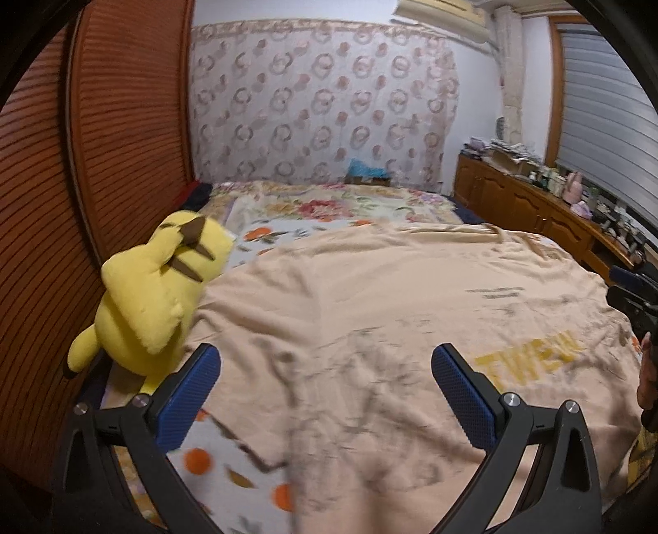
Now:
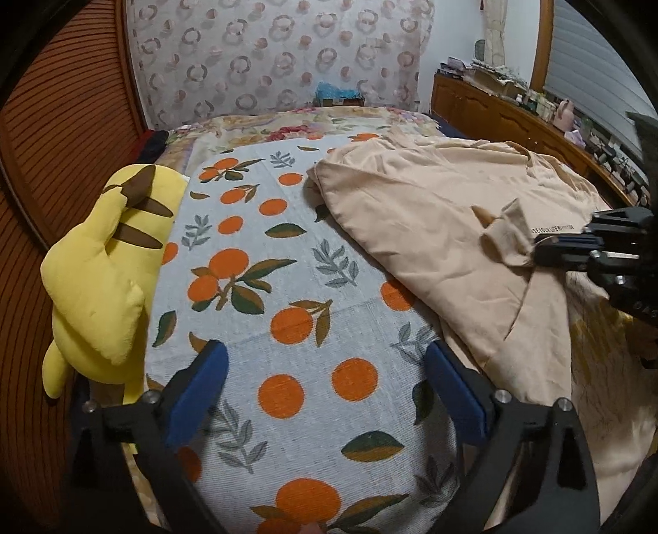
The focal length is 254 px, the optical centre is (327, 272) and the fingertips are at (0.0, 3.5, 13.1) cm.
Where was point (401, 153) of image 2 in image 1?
[380, 237]
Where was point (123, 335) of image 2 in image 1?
[163, 333]
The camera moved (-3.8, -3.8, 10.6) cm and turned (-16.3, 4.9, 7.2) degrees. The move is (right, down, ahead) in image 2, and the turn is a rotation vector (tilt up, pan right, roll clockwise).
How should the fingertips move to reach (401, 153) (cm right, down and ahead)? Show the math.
Match in image 1: (380, 237)
Lens distortion: too large to triangulate
Depth by eye ≈ 22.3 cm
Right of the camera ≈ 7.3 cm
Down from the camera ≈ -11.8 cm
Offset = (right, down, depth) − fingertips = (7.3, -11.8, 22.3) − (0.0, 3.5, 13.1) = (7.3, -15.3, 9.2) cm
Between the fingers? no
